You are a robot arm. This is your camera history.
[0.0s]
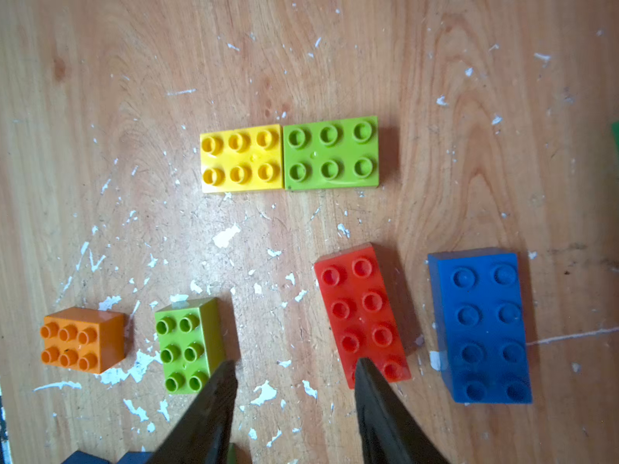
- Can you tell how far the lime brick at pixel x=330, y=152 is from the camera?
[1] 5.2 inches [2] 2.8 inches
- [1] 5.2 inches
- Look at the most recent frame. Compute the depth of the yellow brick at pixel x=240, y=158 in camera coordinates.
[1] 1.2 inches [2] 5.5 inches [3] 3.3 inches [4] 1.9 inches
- [2] 5.5 inches
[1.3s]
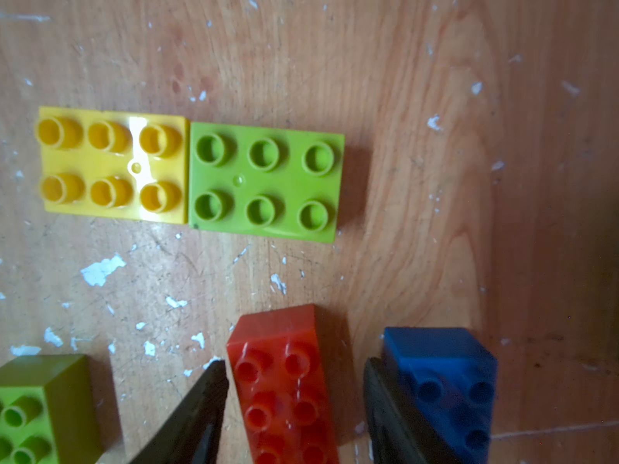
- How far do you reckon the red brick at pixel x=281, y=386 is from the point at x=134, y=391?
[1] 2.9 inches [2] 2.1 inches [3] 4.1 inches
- [1] 2.9 inches
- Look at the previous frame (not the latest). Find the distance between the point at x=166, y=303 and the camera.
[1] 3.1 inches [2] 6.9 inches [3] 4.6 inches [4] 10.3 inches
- [2] 6.9 inches
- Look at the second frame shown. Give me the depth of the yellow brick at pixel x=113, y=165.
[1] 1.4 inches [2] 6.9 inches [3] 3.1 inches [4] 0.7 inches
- [3] 3.1 inches
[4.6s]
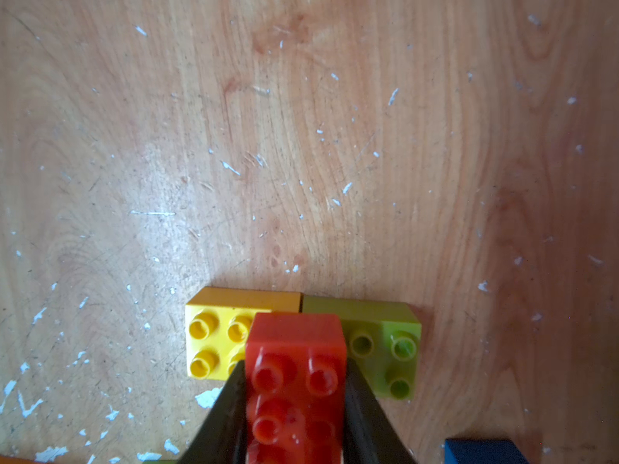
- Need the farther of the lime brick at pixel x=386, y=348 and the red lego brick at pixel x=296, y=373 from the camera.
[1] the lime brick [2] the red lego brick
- [1] the lime brick
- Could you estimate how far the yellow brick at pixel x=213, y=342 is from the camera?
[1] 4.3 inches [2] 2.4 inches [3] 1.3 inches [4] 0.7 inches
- [1] 4.3 inches
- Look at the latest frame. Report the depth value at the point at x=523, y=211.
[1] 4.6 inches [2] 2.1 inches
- [1] 4.6 inches
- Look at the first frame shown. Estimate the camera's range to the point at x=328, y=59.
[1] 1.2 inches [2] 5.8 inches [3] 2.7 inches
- [2] 5.8 inches
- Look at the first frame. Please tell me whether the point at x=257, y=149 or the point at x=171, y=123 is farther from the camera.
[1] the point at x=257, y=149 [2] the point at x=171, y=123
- [2] the point at x=171, y=123
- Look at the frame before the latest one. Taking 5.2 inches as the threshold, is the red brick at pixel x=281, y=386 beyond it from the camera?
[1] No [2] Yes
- [1] No
